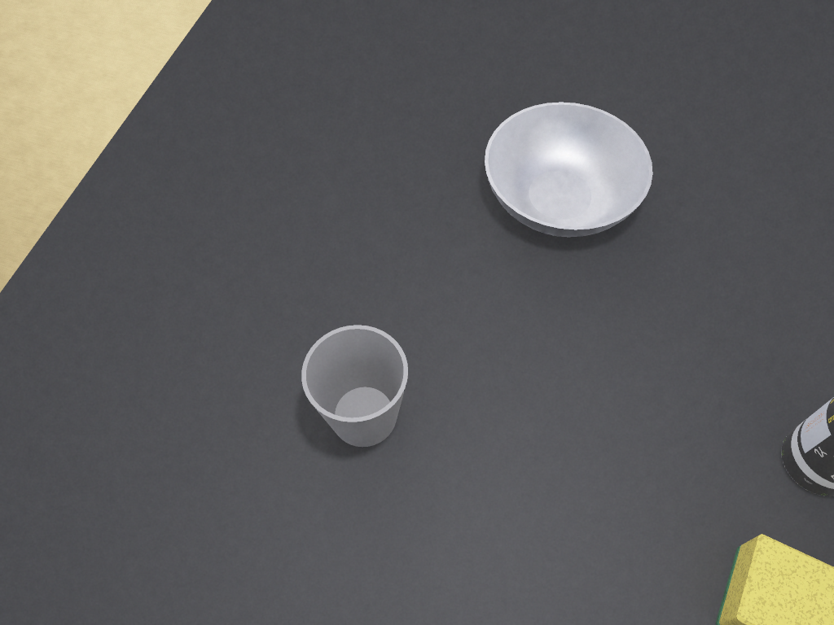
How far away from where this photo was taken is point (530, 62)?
742 millimetres

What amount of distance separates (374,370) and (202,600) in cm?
19.7

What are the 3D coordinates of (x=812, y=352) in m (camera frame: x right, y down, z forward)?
(0.316, 0.032, 0.572)

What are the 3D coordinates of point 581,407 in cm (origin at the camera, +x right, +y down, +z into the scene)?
(12.7, 7.3, 55.2)

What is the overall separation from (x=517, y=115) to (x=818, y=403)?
0.34 meters

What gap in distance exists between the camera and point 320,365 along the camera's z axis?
50.6cm

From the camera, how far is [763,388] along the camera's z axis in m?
0.56

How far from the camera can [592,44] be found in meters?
0.75

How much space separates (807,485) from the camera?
20.01 inches

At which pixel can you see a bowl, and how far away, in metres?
[568,168], 0.665 metres

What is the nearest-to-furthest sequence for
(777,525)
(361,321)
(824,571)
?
(824,571) → (777,525) → (361,321)

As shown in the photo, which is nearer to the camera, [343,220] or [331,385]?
[331,385]

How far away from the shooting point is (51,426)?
55.1 centimetres

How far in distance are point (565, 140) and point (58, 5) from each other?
75.30 inches

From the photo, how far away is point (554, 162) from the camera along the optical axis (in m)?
0.67

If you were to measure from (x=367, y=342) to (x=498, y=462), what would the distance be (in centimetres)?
13.3

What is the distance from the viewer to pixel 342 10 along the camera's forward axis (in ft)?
2.58

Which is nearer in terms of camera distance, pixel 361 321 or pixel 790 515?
pixel 790 515
